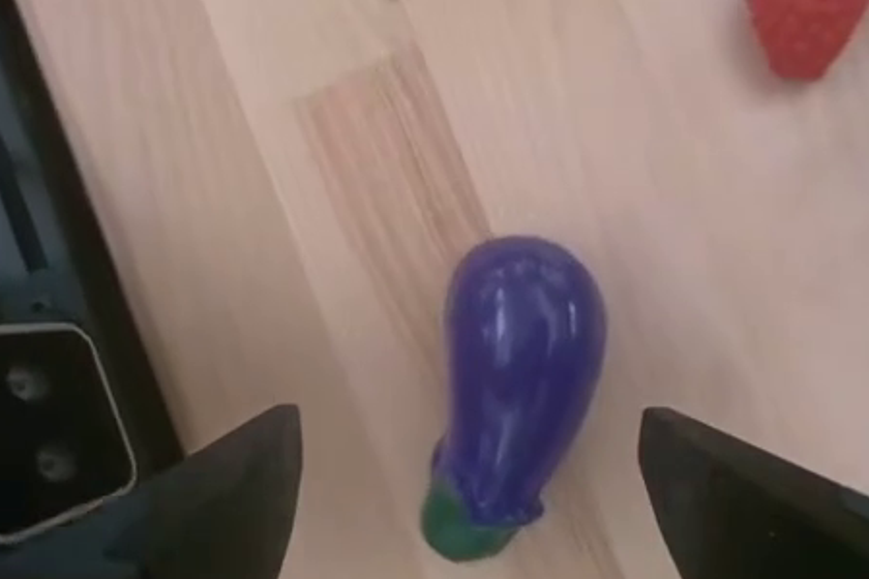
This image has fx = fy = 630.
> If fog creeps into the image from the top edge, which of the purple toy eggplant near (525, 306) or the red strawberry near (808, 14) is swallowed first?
The red strawberry.
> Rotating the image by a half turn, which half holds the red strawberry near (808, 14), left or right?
Left.
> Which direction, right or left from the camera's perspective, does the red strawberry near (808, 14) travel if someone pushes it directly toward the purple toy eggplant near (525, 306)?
Left.
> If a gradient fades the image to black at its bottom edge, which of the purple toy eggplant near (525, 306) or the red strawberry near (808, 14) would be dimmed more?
The purple toy eggplant.
